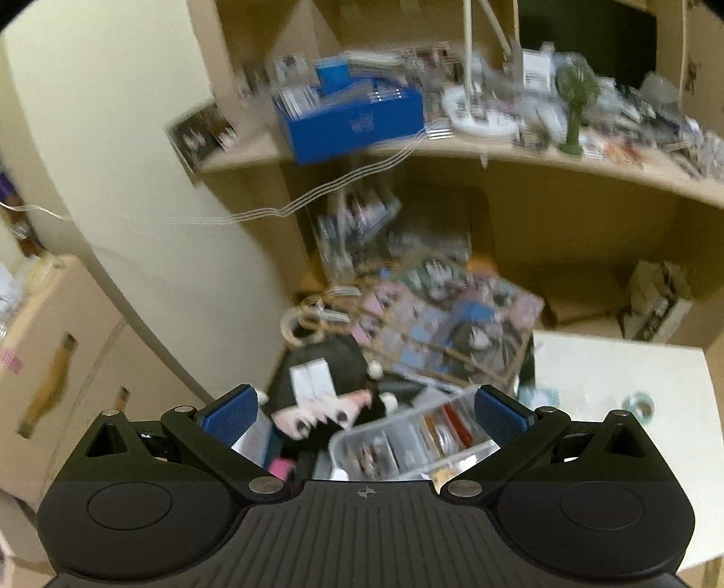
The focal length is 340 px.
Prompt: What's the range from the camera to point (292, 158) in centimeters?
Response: Roughly 63.0 centimeters from the viewpoint.

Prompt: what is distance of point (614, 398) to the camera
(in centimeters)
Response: Around 54.0 centimeters.

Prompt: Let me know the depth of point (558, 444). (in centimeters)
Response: Around 7.7 centimeters.

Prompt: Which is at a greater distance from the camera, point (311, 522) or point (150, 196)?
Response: Point (150, 196) is farther.

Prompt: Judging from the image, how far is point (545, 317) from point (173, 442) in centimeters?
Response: Best guess: 133.3 centimeters.

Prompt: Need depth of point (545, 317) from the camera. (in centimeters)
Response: About 117.9 centimeters.

